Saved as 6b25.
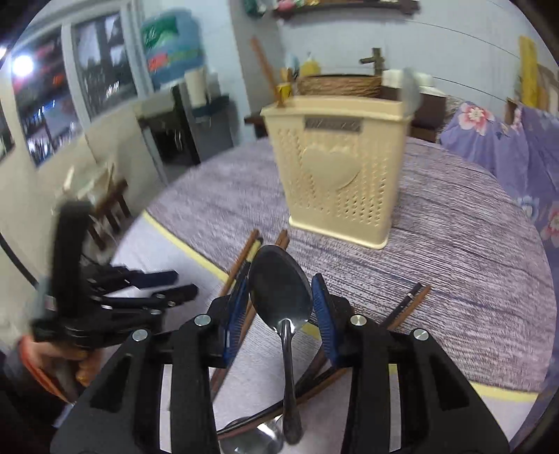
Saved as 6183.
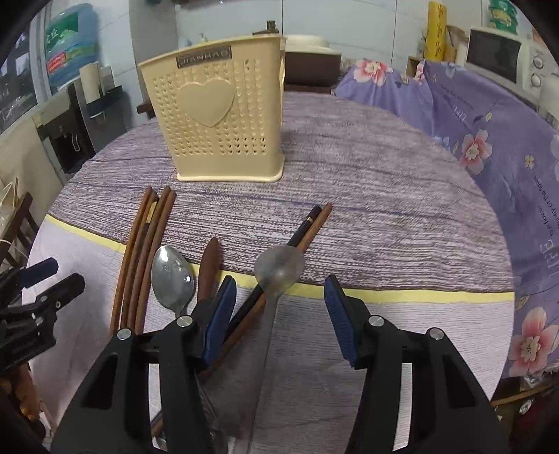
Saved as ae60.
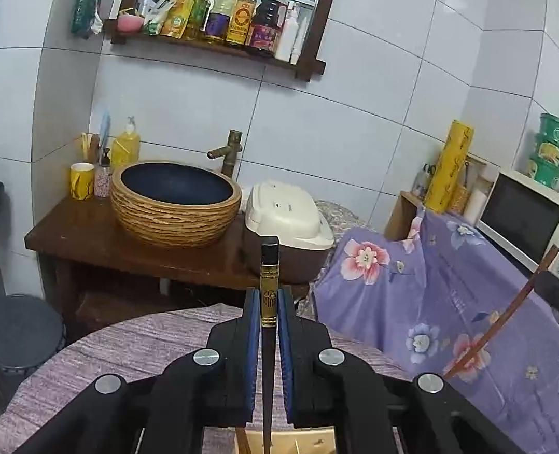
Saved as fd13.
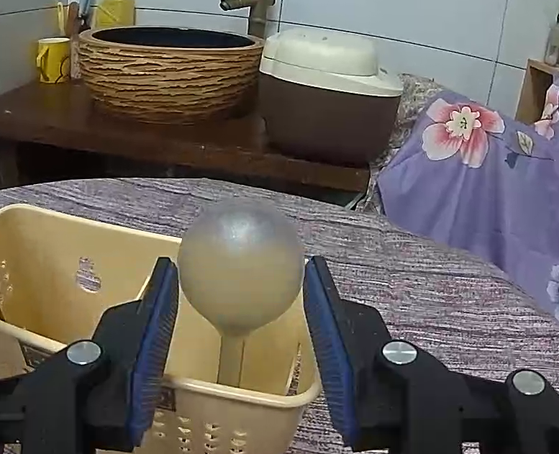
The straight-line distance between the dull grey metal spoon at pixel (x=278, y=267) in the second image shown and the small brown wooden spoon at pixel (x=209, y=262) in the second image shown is 5.4 centimetres.
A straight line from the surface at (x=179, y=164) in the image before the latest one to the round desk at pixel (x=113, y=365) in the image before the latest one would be 71.6 centimetres long.
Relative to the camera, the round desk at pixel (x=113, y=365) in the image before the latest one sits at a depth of 43.6 centimetres.
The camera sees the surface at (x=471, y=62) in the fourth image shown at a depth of 102.4 centimetres.
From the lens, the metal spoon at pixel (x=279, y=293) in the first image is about 11.0 centimetres away.
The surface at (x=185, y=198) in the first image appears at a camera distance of 39.3 centimetres.
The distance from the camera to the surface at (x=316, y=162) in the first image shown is 19.7 centimetres.
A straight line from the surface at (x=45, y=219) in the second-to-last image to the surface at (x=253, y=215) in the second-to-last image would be 60.5 centimetres long.
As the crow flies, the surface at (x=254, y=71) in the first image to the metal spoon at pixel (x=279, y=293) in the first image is 106.0 centimetres.
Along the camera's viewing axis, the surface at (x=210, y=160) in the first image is 51.1 centimetres out.
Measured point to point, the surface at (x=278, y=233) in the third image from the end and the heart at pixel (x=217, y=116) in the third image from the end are 12.4 centimetres apart.
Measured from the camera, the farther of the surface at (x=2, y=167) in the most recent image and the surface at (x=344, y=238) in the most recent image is the surface at (x=2, y=167) in the most recent image.
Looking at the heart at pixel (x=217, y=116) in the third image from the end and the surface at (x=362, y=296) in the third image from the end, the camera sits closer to the surface at (x=362, y=296) in the third image from the end.
